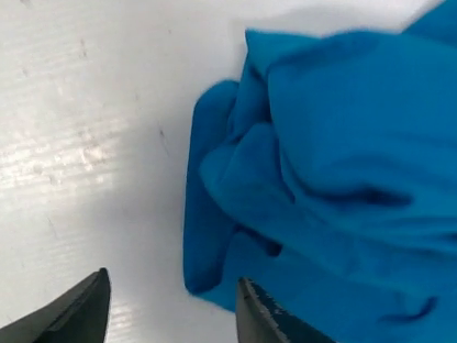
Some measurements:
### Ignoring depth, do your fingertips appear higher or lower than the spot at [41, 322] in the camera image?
Higher.

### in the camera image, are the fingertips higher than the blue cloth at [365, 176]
No.

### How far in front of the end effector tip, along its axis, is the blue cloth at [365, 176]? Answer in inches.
1.9 inches.

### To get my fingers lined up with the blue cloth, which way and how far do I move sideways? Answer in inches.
3.0 inches to the right.

